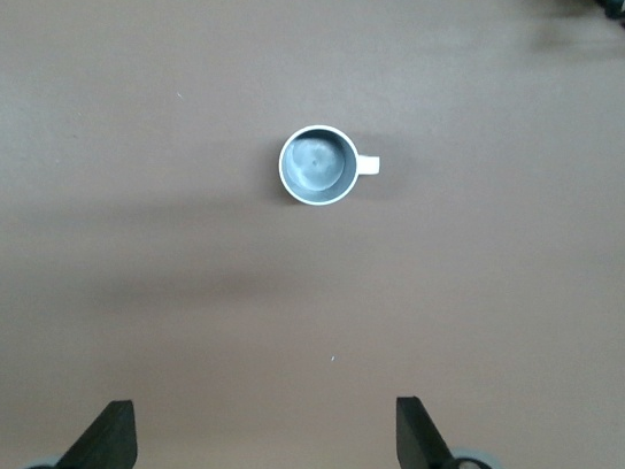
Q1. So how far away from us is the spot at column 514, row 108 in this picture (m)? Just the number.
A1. 0.549

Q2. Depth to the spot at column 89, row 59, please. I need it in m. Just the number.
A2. 0.522

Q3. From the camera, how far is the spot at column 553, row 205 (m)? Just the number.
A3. 0.575

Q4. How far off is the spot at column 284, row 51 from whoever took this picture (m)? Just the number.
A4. 0.528

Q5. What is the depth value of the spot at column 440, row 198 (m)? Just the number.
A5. 0.569

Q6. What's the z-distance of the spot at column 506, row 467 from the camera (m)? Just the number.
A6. 0.653

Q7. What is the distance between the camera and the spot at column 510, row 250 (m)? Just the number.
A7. 0.586

